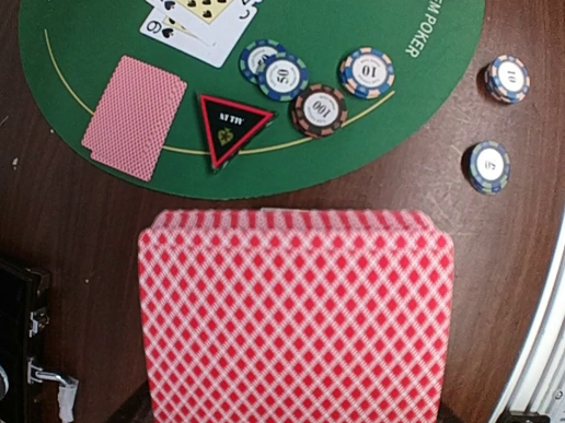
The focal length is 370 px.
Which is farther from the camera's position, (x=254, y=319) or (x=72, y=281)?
(x=72, y=281)

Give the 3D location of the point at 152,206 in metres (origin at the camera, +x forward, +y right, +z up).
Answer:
(0.295, -0.108, 0.004)

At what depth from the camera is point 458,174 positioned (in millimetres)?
284

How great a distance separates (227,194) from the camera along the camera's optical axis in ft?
0.948

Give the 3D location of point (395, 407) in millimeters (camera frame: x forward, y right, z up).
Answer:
(66, 23, -40)

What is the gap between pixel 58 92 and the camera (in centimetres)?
29.2

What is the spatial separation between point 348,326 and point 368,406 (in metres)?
0.019

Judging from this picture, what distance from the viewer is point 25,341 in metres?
0.271

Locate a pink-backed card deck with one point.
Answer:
(293, 333)

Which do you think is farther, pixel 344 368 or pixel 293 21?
pixel 293 21

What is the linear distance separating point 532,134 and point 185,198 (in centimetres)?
31.3

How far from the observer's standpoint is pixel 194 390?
0.071 meters

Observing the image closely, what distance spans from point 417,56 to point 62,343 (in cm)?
42.3

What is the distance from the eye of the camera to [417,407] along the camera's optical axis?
0.215 feet

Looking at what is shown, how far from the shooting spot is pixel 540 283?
0.284m

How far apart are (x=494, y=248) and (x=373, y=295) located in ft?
0.907

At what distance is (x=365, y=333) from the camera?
0.067m

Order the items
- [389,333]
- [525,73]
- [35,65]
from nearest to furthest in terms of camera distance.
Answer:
[389,333] → [525,73] → [35,65]
